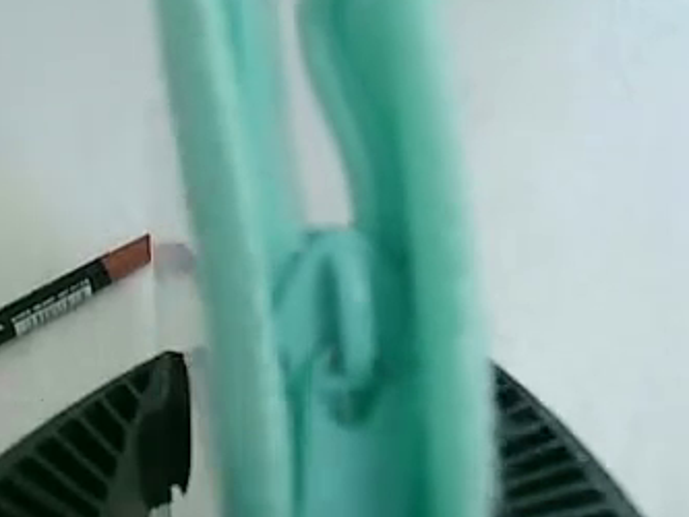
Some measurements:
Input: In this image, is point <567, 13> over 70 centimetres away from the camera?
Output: Nope.
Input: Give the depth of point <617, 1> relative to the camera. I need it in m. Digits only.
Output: 0.512
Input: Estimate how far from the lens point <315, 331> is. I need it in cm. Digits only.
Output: 9.5
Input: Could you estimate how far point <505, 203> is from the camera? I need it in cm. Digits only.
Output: 39.5
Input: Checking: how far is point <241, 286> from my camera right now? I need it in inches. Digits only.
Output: 3.7
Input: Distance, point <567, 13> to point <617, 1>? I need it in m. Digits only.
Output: 0.034
